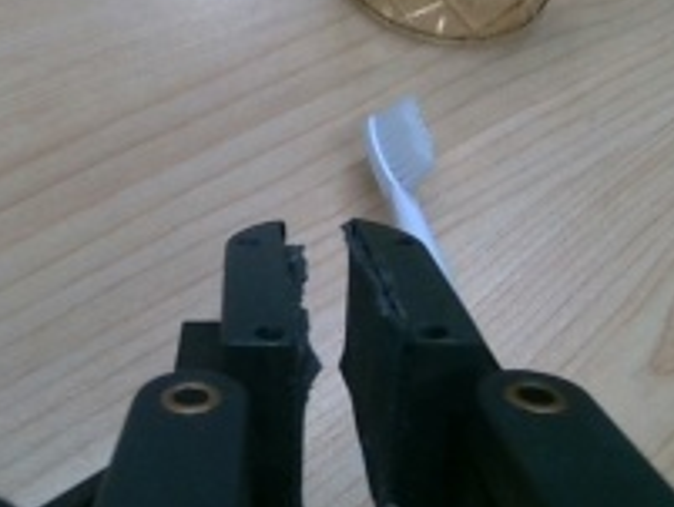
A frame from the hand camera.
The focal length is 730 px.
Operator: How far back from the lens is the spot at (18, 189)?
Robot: about 18 cm
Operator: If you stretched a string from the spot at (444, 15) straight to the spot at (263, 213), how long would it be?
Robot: about 8 cm
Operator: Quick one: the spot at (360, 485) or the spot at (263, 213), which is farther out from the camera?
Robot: the spot at (263, 213)
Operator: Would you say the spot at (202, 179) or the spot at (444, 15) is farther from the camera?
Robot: the spot at (444, 15)
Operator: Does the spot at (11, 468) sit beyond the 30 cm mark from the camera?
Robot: no
